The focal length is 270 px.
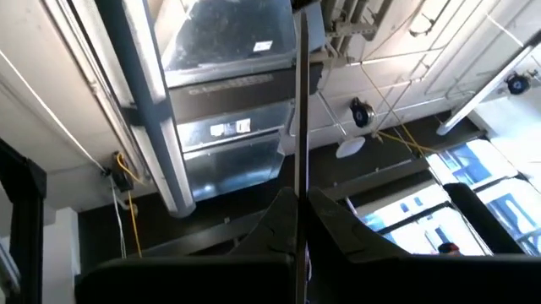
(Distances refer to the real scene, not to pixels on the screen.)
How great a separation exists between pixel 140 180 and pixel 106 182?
336mm

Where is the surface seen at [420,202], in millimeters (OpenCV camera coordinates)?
(1896, 648, 3547)

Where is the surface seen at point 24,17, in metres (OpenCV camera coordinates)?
(-1.277, -0.688, 1.375)

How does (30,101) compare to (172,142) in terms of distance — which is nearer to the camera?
(172,142)

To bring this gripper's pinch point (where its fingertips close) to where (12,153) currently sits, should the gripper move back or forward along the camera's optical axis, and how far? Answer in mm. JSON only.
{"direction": "forward", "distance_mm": 358}

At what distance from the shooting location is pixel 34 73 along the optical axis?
1606 millimetres

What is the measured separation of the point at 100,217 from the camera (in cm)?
291.1

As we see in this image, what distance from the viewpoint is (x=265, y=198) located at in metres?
3.303

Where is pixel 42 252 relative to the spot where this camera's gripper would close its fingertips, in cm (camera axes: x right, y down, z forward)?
(-41.9, 15.7, 36.4)

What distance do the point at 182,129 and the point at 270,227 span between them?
6.468 feet

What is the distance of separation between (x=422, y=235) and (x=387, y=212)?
1.578 ft

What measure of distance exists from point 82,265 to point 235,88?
7.925 feet

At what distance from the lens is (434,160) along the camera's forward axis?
3.846 meters

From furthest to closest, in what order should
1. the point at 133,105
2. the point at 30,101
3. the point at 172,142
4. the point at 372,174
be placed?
the point at 372,174 → the point at 30,101 → the point at 172,142 → the point at 133,105

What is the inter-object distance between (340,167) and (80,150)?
2.849 metres

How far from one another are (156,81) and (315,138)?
2590 millimetres

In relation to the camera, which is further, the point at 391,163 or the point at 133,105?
the point at 391,163

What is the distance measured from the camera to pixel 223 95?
5.910ft

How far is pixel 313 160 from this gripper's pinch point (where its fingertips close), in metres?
3.572

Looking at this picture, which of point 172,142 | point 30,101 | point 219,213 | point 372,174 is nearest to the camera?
point 172,142

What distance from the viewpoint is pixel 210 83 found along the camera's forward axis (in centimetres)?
167.6

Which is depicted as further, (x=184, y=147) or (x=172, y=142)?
(x=184, y=147)

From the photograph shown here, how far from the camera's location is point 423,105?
3.866 metres

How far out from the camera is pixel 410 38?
2.710m

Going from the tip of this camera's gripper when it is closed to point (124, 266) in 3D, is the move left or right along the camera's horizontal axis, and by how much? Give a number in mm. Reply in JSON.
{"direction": "left", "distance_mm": 30}

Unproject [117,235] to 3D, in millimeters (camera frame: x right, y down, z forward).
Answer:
(-1666, 868, 2845)

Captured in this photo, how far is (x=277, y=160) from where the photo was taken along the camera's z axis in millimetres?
2794
